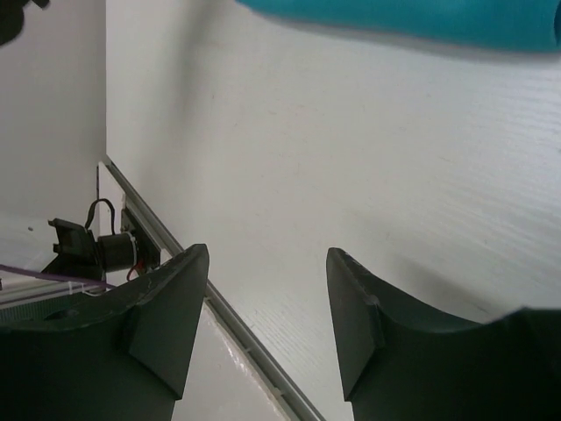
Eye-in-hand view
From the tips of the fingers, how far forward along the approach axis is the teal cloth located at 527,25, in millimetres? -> About 69 millimetres.
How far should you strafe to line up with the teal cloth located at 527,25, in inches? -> 4.2 inches to the right.
